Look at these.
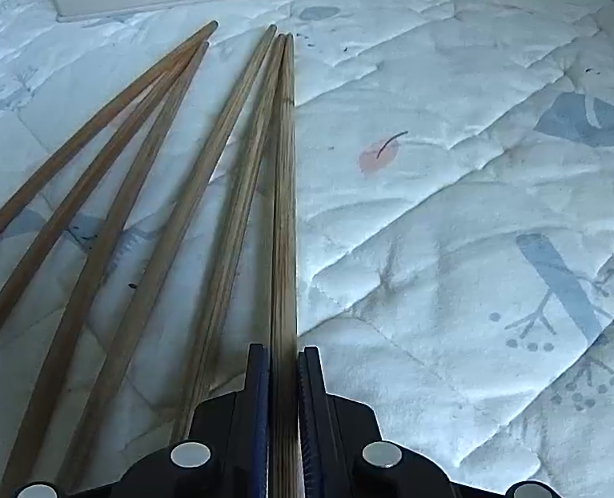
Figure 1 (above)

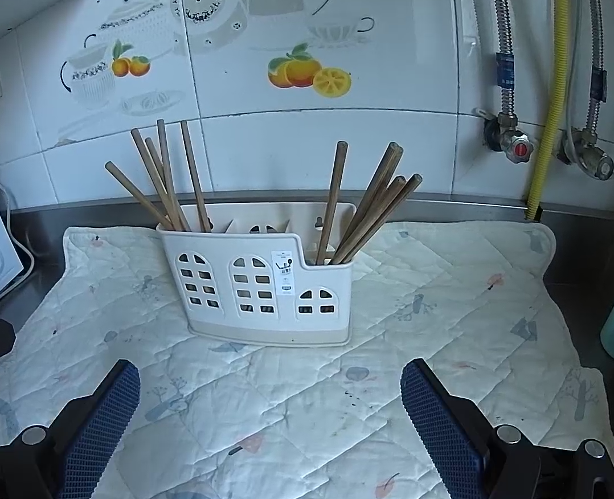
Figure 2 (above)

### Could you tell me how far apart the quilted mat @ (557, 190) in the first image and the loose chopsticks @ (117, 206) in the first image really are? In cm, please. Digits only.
17

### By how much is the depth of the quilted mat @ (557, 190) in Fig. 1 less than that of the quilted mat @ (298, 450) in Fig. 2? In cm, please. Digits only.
10

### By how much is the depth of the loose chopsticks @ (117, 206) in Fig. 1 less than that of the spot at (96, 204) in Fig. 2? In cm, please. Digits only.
32

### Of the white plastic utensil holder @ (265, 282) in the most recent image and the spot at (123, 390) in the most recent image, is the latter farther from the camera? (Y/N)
N

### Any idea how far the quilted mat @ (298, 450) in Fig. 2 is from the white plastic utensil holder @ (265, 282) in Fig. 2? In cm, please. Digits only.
16

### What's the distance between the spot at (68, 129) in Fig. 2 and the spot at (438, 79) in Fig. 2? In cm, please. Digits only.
55

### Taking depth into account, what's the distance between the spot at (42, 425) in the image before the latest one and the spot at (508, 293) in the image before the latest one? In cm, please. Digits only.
15

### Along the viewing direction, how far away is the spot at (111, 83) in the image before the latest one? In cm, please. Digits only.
24

